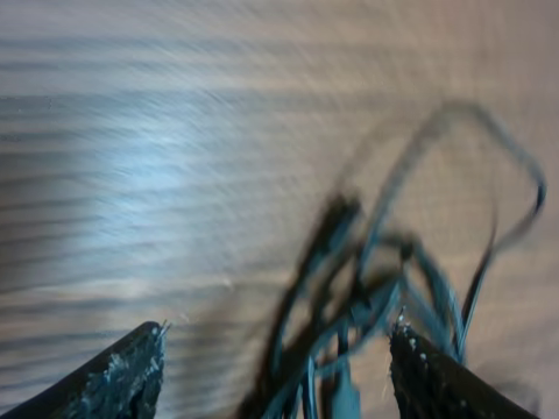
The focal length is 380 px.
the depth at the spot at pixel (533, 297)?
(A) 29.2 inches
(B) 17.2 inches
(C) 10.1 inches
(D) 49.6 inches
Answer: C
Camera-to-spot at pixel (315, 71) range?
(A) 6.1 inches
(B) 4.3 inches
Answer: A
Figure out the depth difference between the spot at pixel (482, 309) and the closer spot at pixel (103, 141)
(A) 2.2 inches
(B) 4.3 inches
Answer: B
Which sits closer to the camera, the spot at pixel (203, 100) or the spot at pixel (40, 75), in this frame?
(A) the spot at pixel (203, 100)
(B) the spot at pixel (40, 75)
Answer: B
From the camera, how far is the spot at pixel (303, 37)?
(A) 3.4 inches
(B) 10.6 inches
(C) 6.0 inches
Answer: C
